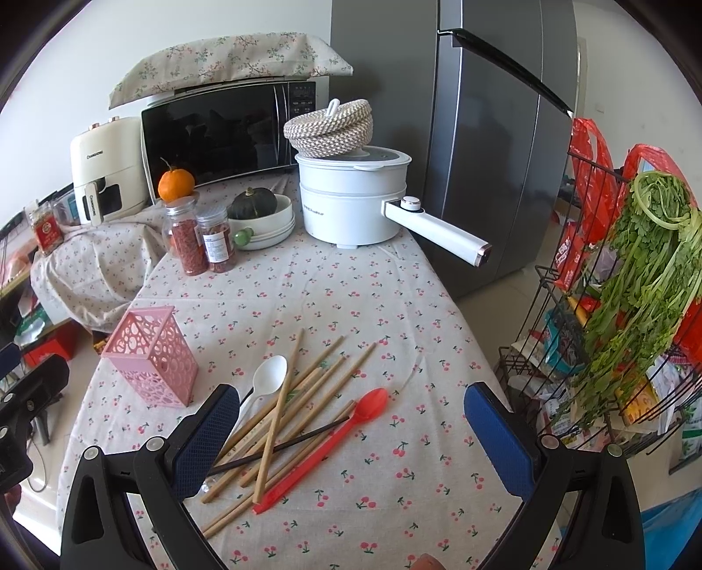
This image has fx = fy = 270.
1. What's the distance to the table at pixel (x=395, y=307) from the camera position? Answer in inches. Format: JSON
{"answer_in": 16.0}
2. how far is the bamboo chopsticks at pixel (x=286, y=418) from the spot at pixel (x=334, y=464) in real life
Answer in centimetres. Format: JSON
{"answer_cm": 7.0}
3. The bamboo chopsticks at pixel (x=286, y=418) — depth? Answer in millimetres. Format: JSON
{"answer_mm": 260}
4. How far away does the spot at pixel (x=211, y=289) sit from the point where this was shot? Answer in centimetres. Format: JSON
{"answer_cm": 42.7}
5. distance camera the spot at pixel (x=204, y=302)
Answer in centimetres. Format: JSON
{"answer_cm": 40.2}
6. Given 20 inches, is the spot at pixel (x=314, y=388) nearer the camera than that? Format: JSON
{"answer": true}
